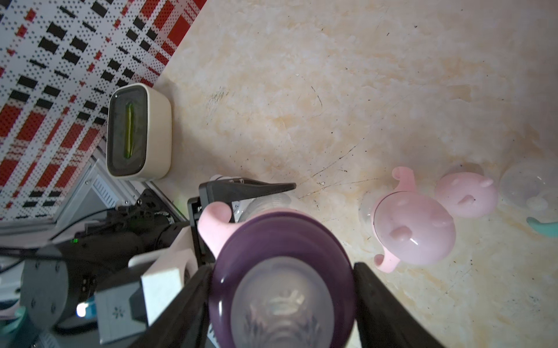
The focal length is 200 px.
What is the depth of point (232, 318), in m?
0.080
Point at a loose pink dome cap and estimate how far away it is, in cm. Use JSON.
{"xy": [466, 194], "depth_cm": 28.1}
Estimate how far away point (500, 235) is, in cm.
30.1
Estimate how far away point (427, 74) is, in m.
0.357
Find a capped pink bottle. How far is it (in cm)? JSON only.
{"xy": [413, 228], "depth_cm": 17.5}
